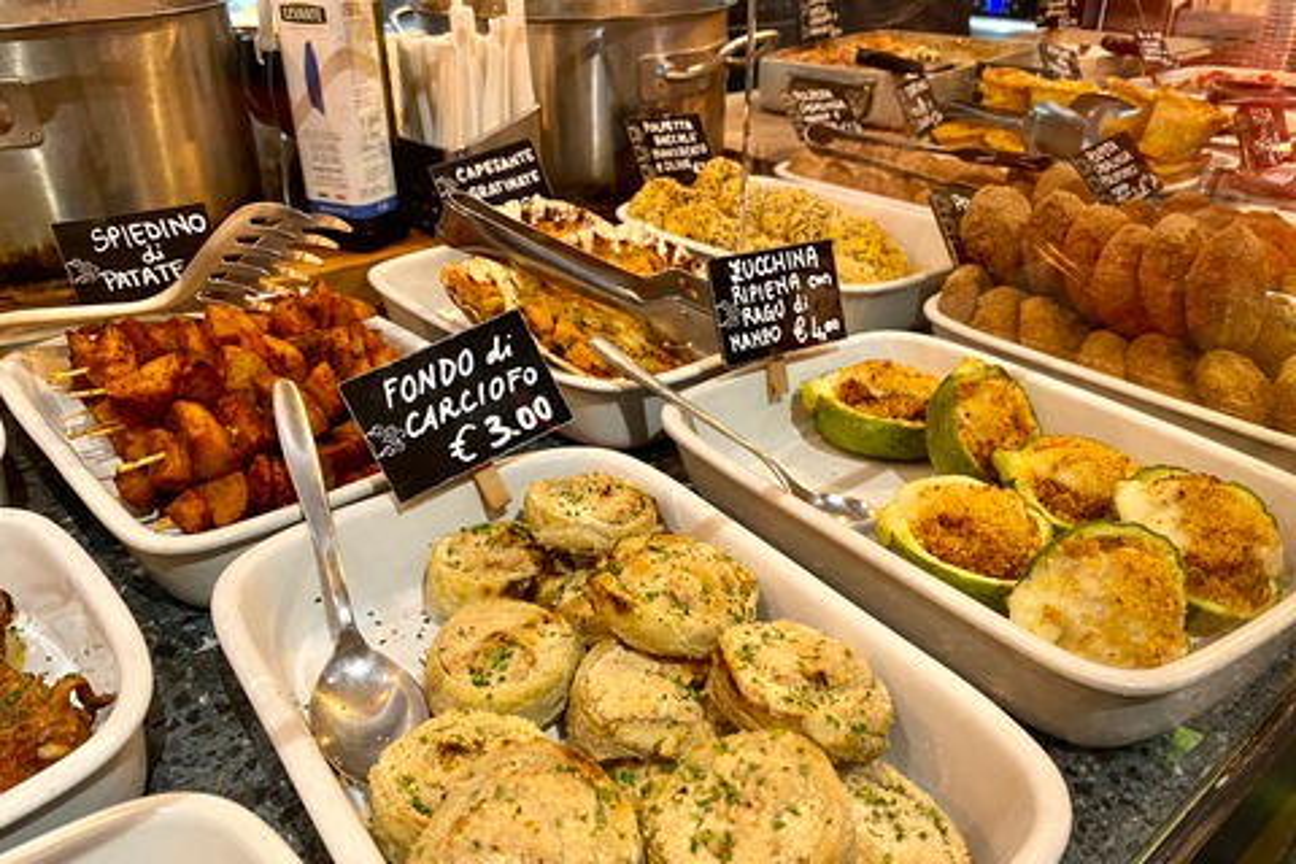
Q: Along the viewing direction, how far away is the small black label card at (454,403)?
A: It's about 67.2 centimeters away.
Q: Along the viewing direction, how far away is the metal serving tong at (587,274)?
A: It's about 81.2 centimeters away.
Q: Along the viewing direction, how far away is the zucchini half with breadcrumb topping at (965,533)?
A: It's about 65.0 centimeters away.
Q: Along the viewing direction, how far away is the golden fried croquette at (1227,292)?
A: It's about 74.8 centimeters away.
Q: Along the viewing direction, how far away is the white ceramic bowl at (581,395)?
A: It's about 75.3 centimeters away.
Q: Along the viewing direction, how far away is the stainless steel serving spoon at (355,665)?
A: It's about 59.3 centimeters away.
